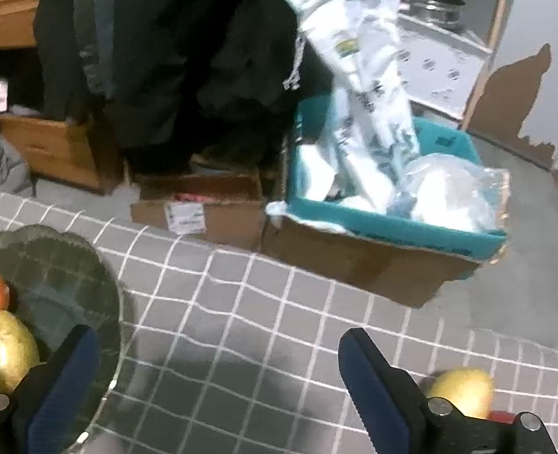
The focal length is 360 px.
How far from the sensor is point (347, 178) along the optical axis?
52.9 centimetres

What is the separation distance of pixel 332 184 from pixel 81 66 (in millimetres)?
459

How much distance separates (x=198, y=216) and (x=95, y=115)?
0.342 meters

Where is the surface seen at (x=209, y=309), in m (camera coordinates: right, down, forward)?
(-0.060, 0.072, 0.300)

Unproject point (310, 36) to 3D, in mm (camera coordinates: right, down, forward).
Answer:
(48, -235, 395)

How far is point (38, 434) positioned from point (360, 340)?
0.090 meters

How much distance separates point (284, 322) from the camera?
313 millimetres

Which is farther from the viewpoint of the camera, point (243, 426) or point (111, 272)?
point (111, 272)

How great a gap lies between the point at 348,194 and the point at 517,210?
3.457ft

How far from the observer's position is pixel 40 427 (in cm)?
5.6

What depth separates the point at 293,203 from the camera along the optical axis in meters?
0.473

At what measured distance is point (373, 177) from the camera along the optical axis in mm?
517

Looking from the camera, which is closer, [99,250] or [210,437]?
[210,437]

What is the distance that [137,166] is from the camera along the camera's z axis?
78.7 cm

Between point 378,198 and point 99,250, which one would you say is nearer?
point 99,250

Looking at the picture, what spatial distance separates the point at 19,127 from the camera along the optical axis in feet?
2.351

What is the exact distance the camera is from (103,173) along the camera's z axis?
80.8 cm

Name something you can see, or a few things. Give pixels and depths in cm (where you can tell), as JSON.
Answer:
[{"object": "pear", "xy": [463, 390], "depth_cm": 24.0}, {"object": "teal box", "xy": [394, 212]}, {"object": "bowl", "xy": [72, 264], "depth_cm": 31.2}]
